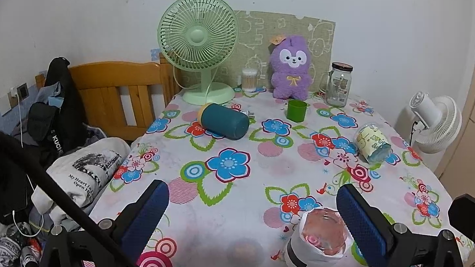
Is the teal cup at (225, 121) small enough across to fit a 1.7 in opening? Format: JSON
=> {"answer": false}
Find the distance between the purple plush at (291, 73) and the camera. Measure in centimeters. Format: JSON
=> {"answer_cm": 63.5}
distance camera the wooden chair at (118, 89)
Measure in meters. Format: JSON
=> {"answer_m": 0.727}
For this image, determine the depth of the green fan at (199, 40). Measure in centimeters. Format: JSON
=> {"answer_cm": 46.8}
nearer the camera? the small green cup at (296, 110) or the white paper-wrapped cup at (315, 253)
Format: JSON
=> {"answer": "white paper-wrapped cup"}
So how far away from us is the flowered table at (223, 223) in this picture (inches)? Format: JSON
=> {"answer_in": 10.3}
